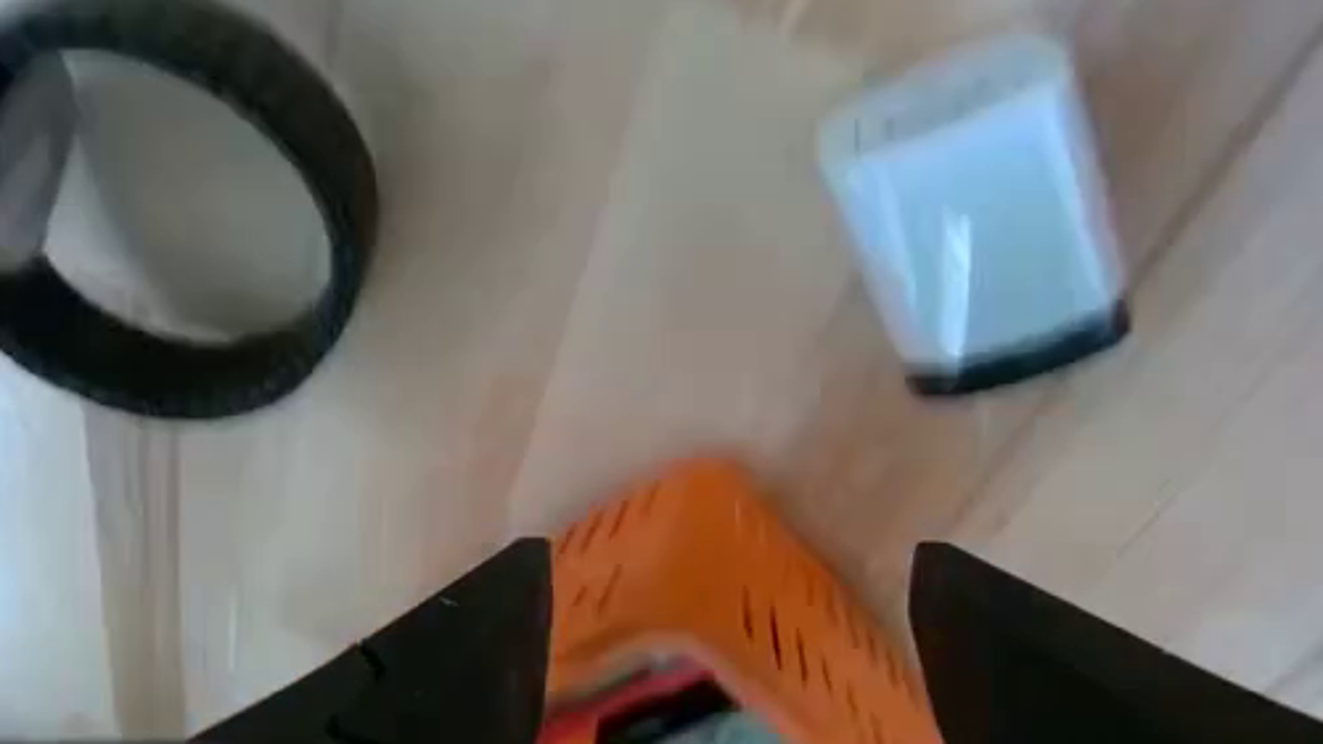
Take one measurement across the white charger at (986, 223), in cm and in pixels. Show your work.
Physical size ≈ 4.4 cm
Edges: (927, 63), (1042, 371)
Apparent size = √((1042 − 927)² + (371 − 63)²) = 329 px
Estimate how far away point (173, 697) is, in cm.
22.8
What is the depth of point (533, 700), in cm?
9.5
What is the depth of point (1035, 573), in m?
0.161
